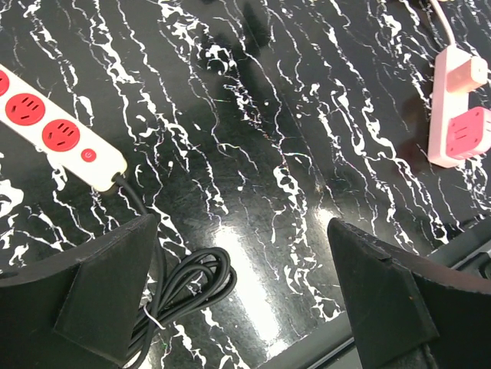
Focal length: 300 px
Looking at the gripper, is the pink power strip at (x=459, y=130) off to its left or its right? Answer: right
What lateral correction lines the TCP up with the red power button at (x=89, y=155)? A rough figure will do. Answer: left 17cm
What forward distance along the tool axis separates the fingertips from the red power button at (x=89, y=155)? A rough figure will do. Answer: approx. 15cm
